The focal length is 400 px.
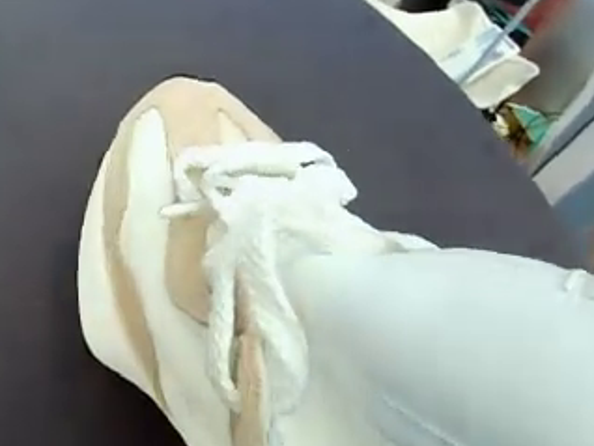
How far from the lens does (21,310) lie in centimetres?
17.7

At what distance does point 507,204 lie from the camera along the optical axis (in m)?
0.352

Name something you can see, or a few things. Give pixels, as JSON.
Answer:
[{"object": "tongue", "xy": [251, 411]}, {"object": "shoe", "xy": [221, 282]}]

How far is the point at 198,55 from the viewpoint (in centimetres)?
33.7

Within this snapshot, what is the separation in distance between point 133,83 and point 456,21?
56.05 inches

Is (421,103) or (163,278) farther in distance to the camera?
(421,103)

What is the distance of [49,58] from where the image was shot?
0.294 m

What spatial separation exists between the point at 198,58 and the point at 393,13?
1.237m

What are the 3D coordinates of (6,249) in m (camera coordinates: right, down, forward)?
(-0.174, 0.007, 0.192)

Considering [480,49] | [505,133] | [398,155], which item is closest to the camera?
[398,155]

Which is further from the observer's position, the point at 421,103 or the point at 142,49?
the point at 421,103

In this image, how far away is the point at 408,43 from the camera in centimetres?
47.7

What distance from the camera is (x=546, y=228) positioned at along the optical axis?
0.360m

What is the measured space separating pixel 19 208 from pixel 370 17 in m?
0.482

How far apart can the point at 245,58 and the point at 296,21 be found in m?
0.119

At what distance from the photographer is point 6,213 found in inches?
8.05

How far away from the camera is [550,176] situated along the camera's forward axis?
2.166 feet

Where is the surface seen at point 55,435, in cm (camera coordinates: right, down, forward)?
(-12.0, 10.1, 14.8)
